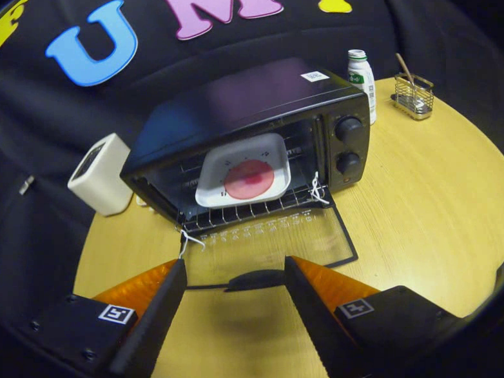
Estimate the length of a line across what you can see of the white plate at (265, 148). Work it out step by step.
Physical span ≈ 14.3 cm
Opposite edges: (199, 178), (288, 163)
Span in the image = √((288 - 199)² + (178 - 163)²) = 90 px
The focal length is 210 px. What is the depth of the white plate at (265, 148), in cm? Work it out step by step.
Depth = focal length × physical span / span in the image = 210 × 14.3 / 90 = 33.4 cm
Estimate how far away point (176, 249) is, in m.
0.359
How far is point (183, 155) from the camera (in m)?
0.232
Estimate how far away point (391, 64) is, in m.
0.631
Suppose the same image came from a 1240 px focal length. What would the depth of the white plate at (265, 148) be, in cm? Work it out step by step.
Depth = focal length × physical span / span in the image = 1240 × 14.3 / 90 = 197.0 cm
